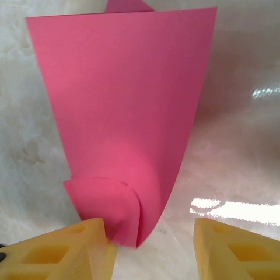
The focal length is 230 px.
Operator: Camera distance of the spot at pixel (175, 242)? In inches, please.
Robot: around 6.0 inches
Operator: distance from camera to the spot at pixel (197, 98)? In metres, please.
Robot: around 0.114 metres
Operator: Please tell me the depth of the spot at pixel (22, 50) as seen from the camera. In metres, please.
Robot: around 0.206 metres
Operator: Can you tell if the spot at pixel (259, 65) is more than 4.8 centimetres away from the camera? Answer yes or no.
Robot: yes
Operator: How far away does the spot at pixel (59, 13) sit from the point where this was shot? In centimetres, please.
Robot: around 16.4 centimetres
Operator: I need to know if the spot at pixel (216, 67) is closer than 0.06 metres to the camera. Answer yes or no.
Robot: no
